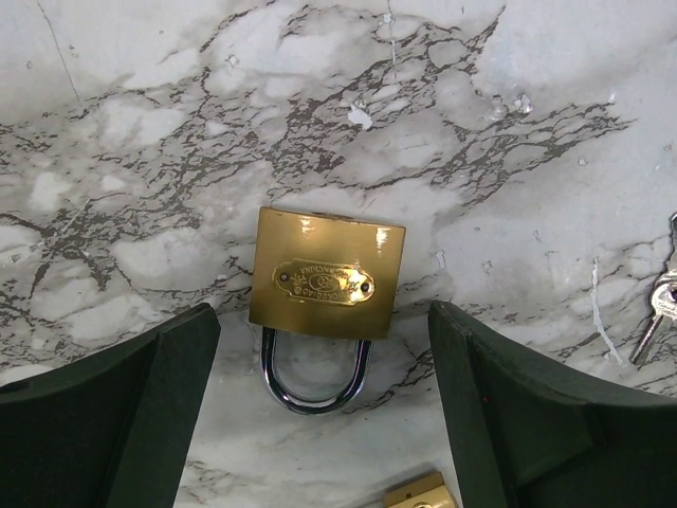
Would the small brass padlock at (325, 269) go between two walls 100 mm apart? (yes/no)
Yes.
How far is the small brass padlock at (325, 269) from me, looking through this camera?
About 13.5 cm.
